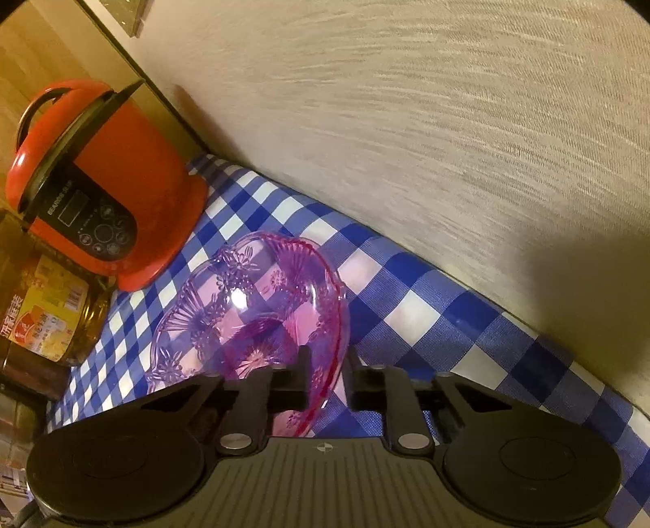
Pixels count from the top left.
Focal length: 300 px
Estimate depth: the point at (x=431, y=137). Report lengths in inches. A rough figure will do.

It's about 4 inches away.

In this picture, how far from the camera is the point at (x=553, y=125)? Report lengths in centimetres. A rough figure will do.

It's 6 centimetres away.

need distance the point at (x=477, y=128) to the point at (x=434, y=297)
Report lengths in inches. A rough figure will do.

Best guess: 5 inches.

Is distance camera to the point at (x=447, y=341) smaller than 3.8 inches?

Nope.

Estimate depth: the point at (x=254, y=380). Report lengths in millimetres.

Somewhere near 88 millimetres.

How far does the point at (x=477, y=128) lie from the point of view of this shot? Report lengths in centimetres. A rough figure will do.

It's roughly 9 centimetres from the lens.

